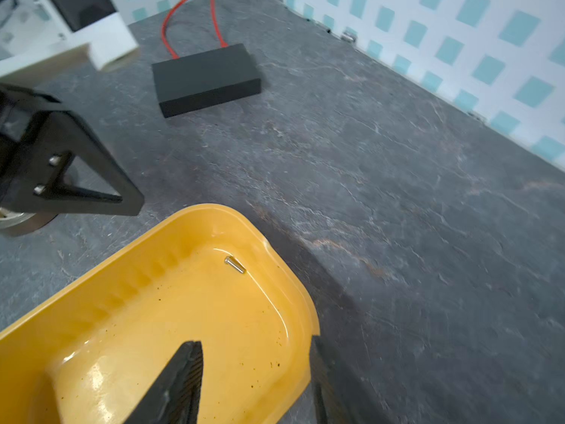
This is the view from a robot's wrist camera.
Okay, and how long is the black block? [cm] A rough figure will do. ~16 centimetres
